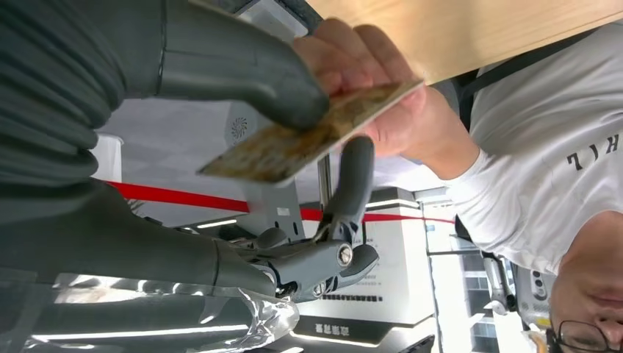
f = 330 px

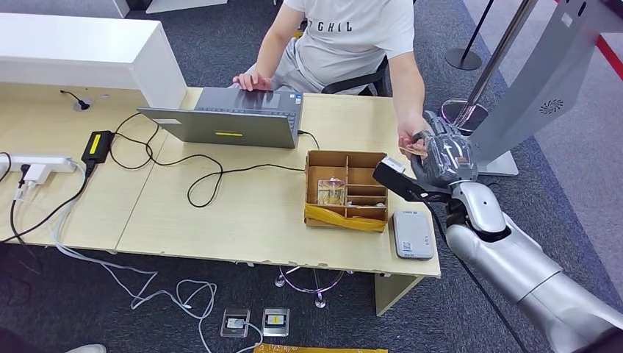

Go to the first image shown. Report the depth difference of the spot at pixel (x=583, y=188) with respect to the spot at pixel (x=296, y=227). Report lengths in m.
-0.581 metres
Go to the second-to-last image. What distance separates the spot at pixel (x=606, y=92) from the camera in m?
0.612 metres
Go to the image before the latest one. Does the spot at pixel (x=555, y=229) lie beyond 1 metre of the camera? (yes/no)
no
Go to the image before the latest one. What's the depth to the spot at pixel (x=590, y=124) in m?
0.609 metres
